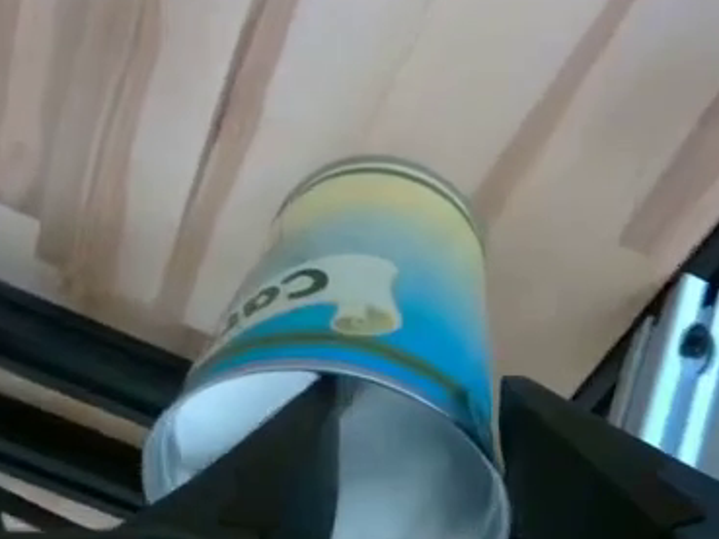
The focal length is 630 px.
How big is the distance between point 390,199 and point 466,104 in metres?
0.040

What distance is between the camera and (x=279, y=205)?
0.201m

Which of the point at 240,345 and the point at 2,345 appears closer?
the point at 240,345

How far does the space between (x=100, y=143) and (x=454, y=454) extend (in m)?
0.146

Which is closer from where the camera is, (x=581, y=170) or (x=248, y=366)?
(x=248, y=366)

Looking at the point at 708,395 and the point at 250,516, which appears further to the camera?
the point at 708,395

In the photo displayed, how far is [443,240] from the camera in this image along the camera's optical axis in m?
0.159

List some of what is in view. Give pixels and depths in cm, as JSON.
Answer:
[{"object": "blue-and-yellow can", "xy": [363, 329], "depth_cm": 11.6}]

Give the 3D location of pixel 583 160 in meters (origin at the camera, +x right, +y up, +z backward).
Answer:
(0.065, 0.032, -0.186)

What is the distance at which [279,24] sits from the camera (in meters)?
0.176

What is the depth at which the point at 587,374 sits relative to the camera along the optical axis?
0.726 ft

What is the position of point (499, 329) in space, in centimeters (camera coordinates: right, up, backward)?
(4.8, -2.1, -21.6)

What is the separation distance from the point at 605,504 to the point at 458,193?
133 mm

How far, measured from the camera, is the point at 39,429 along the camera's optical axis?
0.766 feet

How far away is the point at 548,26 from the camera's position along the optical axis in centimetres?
17.0

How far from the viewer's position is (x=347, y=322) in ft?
0.383

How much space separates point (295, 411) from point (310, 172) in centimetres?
11.6

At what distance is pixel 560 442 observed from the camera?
0.263ft
